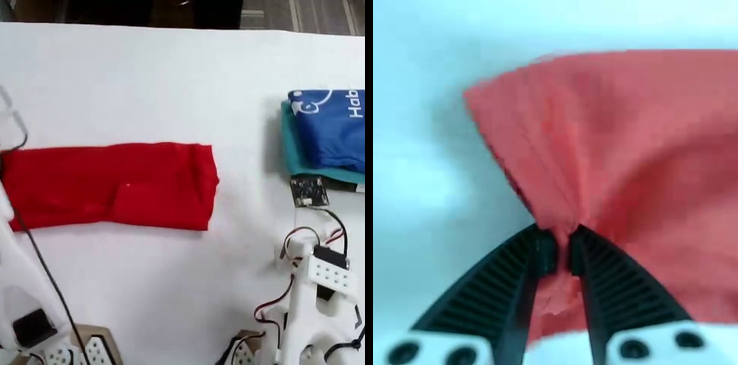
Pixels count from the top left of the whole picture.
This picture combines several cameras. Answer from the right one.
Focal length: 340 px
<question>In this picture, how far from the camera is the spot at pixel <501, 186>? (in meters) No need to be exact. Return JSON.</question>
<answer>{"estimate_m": 0.14}</answer>
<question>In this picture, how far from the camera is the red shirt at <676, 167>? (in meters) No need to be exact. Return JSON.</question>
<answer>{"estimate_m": 0.13}</answer>
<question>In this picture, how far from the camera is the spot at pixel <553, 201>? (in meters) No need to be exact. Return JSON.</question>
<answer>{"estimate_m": 0.13}</answer>
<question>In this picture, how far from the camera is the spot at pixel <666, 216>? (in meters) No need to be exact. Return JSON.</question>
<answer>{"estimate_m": 0.13}</answer>
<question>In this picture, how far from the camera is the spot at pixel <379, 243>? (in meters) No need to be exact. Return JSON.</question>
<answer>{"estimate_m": 0.16}</answer>
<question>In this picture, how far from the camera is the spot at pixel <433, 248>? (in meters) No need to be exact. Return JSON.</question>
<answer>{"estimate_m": 0.16}</answer>
